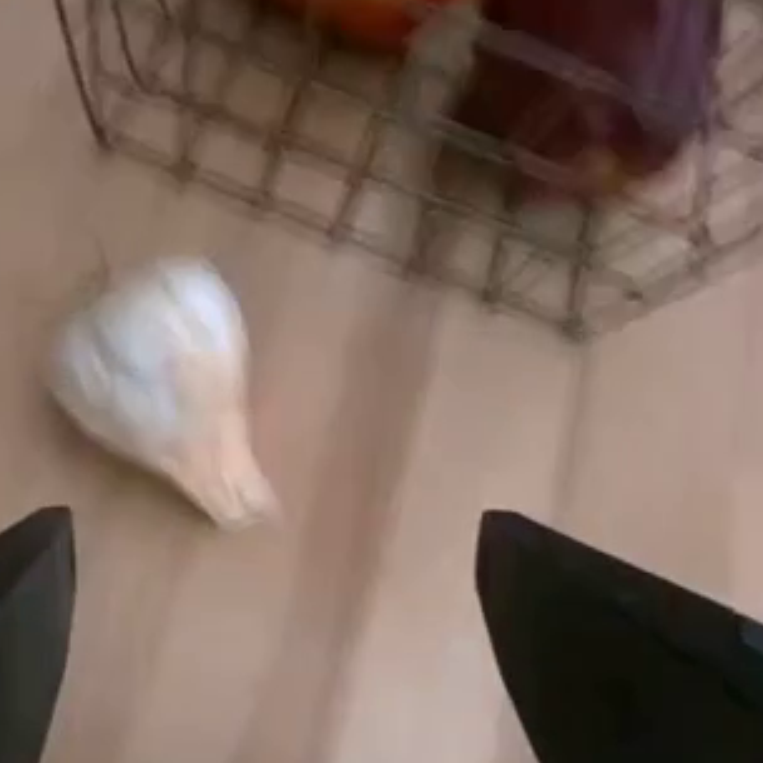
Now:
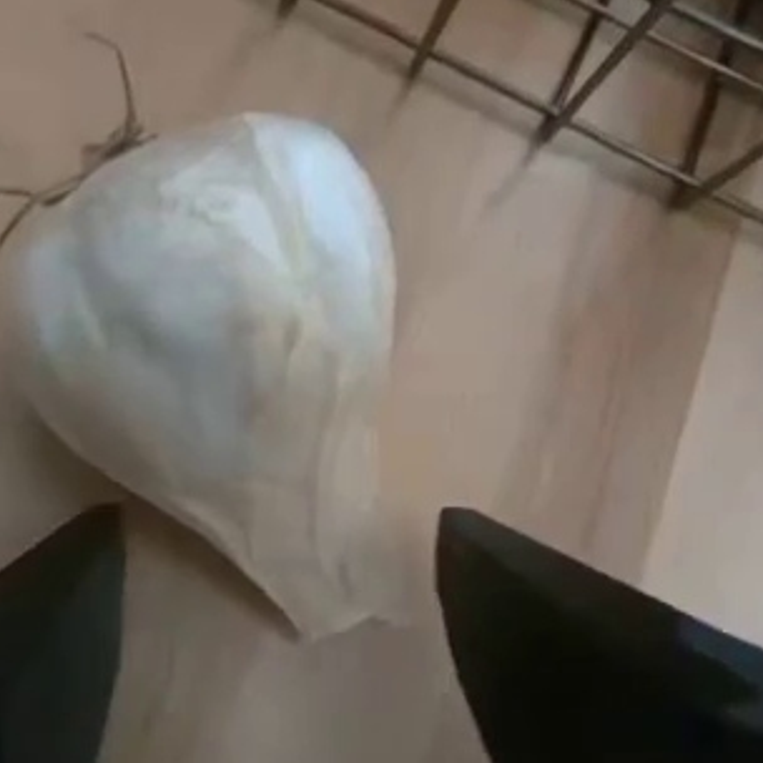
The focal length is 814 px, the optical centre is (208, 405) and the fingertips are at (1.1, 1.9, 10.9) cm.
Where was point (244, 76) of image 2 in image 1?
[158, 223]
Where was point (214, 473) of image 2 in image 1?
[168, 437]
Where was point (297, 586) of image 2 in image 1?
[213, 494]
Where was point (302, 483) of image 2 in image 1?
[212, 441]
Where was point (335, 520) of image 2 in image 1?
[229, 459]
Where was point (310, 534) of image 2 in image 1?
[218, 466]
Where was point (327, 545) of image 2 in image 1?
[227, 472]
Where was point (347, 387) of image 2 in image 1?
[225, 392]
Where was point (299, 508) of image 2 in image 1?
[212, 453]
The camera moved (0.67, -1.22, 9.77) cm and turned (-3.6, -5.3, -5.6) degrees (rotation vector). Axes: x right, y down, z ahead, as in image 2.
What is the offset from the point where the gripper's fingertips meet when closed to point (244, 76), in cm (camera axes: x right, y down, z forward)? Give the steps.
Same point in image 1: (158, 223)
Lens distortion: small
With the camera's turn undone = (158, 223) rotated by (3.6, 5.3, 5.6) degrees = (254, 168)
Shift in y = 168 - 76 = 92 px
Pixels from centre = 168 - 405 = -237 px
Depth = (focal length · move down - pixels from centre · move ahead) / shift = (814 · (-1.22) - (-237) · 9.77) / 92 = (-993.08 - (-2315.49)) / 92 = 1322.41 / 92 = 14.4 cm
Right of the camera = (x - centre x) · depth / focal length = (244 - 208) · 14.4 / 814 = 0.6 cm
Down from the camera = (y - centre y) · depth / focal length = (76 - 405) · 14.4 / 814 = -5.8 cm
Offset = (right, down, depth) - fingertips = (0.6, -5.8, 14.4) - (1.1, 1.9, 10.9) = (-0.5, -7.7, 3.5) cm
Would closing now pinch that exact spot? no
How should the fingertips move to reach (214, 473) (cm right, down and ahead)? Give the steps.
Same point in image 1: (168, 437)
Lens distortion: small
With the camera's turn undone = (168, 437) rotated by (3.6, 5.3, 5.6) degrees = (243, 386)
Shift in y = 386 - 473 = -87 px
Pixels from centre = 386 - 405 = -19 px
Depth = (focal length · move down - pixels from centre · move ahead) / shift = (814 · (-1.22) - (-19) · 9.77) / (-87) = (-993.08 - (-185.63)) / (-87) = -807.45 / (-87) = 9.3 cm
Right of the camera = (x - centre x) · depth / focal length = (214 - 208) · 9.3 / 814 = 0.1 cm
Down from the camera = (y - centre y) · depth / focal length = (473 - 405) · 9.3 / 814 = 0.8 cm
Offset = (right, down, depth) - fingertips = (0.1, 0.8, 9.3) - (1.1, 1.9, 10.9) = (-1.0, -1.1, -1.6) cm
Would closing now pinch that exact spot? maybe
